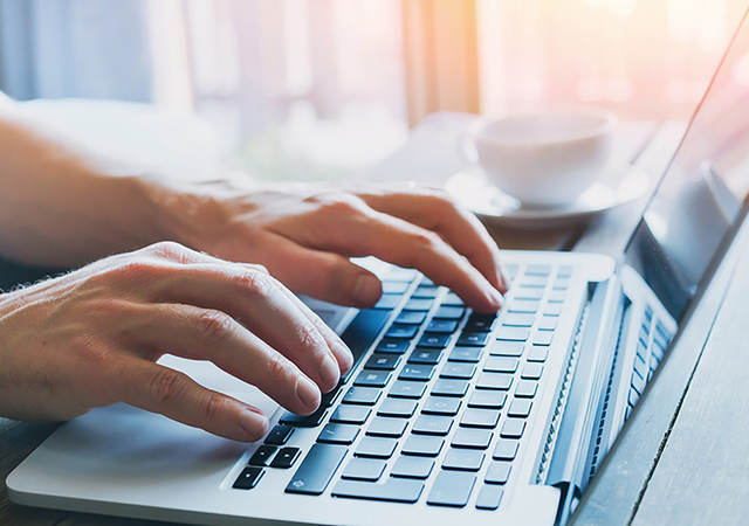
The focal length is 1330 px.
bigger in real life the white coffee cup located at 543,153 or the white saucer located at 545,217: the white saucer
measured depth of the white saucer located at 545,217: 36 inches
